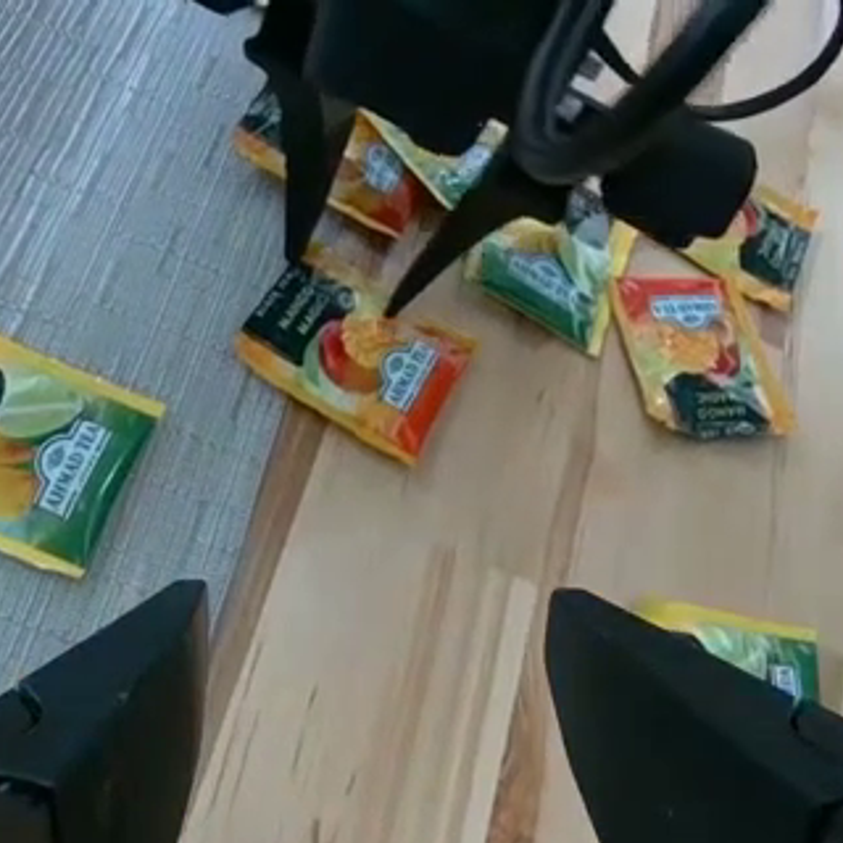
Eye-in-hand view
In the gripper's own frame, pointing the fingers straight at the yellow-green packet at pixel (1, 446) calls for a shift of 10.9 centimeters to the left and 2.4 centimeters down.
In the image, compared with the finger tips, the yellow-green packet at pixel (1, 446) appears higher.
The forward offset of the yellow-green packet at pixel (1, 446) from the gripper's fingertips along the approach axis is 15.5 centimeters.
